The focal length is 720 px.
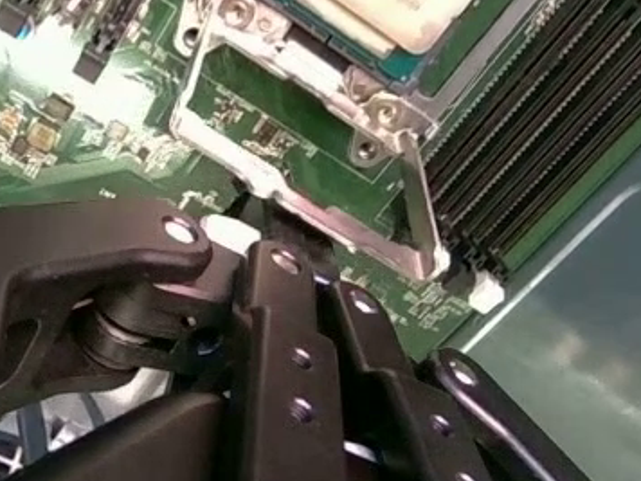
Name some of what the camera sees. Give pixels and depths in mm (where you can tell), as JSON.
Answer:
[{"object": "socket", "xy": [370, 108], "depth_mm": 190}, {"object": "metal lever", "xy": [418, 208]}]

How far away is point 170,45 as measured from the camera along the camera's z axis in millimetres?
182

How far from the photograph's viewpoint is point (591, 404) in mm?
183

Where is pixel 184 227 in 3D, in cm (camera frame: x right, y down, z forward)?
(-2.4, -0.2, 12.4)

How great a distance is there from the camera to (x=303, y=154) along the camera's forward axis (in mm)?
201

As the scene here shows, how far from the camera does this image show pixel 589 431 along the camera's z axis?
179 millimetres

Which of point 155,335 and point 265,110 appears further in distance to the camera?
point 265,110

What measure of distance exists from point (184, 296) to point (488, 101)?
0.375 ft

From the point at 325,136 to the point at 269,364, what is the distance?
4.59 inches

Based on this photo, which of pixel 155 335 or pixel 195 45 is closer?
pixel 155 335

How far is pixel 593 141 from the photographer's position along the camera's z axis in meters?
0.206

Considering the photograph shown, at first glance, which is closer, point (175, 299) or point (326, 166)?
point (175, 299)

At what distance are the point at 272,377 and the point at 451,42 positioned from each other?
5.02 inches

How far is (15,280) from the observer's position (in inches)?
3.29

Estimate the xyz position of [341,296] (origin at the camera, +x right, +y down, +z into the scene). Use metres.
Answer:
(0.004, 0.010, 0.135)

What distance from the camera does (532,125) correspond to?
0.663 ft

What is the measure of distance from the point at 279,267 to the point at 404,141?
86mm

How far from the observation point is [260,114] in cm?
19.4
